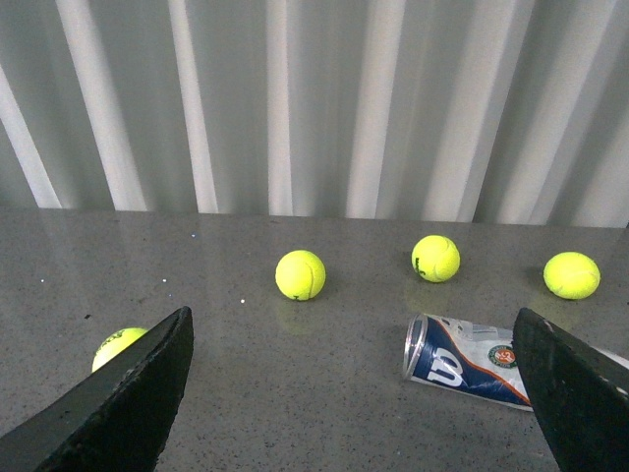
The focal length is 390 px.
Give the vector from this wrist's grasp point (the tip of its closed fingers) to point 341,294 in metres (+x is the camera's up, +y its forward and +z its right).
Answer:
(-0.052, 0.450, 0.030)

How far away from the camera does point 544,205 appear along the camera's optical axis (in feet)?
2.388

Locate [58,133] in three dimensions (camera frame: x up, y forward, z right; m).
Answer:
(0.192, 0.687, -0.451)

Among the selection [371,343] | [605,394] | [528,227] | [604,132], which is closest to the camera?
[605,394]

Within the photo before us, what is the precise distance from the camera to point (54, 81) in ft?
2.094

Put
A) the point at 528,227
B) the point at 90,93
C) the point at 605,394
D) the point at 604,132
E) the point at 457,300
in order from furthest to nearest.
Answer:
the point at 528,227, the point at 604,132, the point at 90,93, the point at 457,300, the point at 605,394

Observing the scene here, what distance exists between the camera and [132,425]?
73 mm

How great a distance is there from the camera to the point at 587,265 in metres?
0.534

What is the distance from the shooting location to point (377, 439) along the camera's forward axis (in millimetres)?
369

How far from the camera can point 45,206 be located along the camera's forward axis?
742 mm

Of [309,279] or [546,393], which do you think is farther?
[309,279]

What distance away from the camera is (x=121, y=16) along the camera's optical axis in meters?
0.571

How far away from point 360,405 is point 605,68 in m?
0.622

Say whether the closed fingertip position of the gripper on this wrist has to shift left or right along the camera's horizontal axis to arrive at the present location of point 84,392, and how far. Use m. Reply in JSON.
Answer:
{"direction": "left", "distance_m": 0.050}

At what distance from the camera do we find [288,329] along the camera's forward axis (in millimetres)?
487

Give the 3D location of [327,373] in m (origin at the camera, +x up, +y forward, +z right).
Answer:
(-0.145, 0.433, 0.015)

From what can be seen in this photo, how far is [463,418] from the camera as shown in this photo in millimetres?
391

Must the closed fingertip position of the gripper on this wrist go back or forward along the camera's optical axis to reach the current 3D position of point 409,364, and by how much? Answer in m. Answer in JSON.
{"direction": "forward", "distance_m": 0.282}

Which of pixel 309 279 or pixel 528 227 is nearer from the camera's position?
pixel 309 279

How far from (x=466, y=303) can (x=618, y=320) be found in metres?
0.205

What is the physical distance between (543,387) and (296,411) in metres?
0.338

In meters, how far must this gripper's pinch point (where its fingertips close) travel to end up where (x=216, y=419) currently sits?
0.330

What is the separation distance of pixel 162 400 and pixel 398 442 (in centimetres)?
34.2

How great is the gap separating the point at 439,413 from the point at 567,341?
0.353 meters

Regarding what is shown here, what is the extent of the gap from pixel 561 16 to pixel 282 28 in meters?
0.409

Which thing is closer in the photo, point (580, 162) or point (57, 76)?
point (57, 76)

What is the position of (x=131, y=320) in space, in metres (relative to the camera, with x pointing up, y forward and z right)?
(-0.098, 0.488, -0.228)
